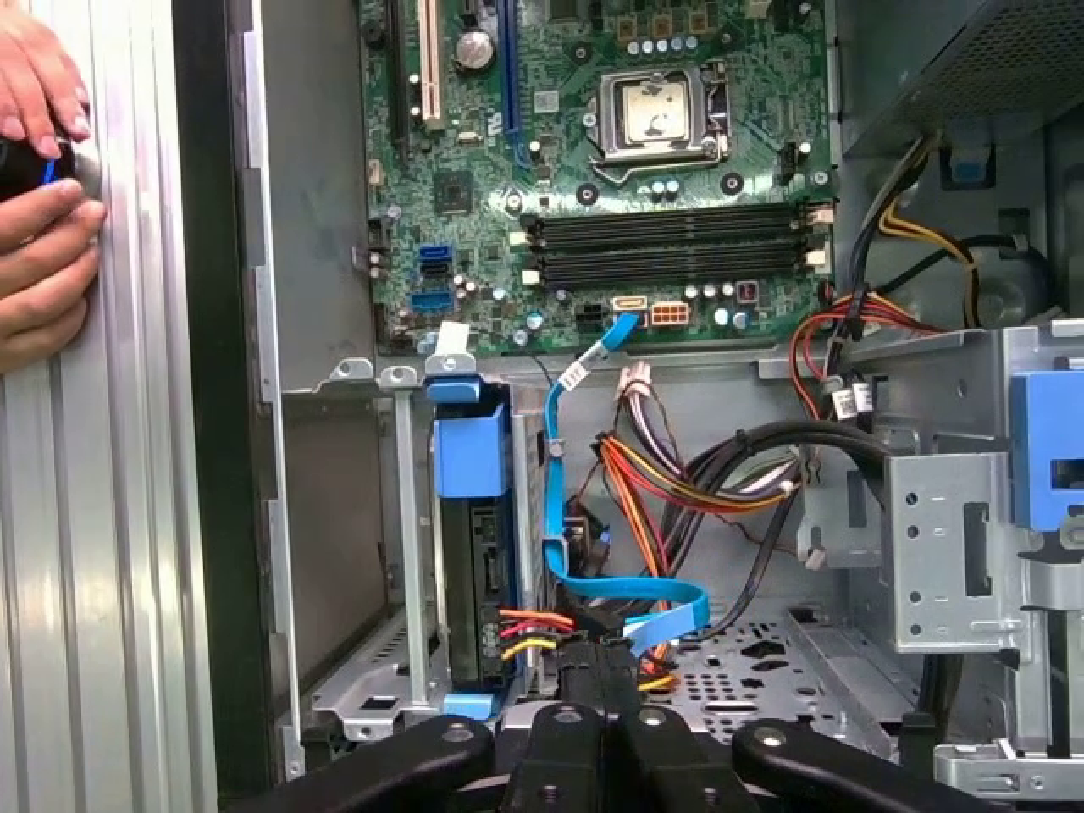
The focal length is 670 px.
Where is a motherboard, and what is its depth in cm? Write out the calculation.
Position in the image: (581, 161)
Edges: (368, 176), (832, 176)
Size in the image = 832 - 368 = 464 px
Real size ~ 24.6 cm
Distance from the camera = focal length * real size / size in the image = 670 * 24.6 / 464 = 35.5 cm
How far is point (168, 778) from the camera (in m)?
0.414
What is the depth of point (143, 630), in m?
0.411
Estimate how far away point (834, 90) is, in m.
0.345
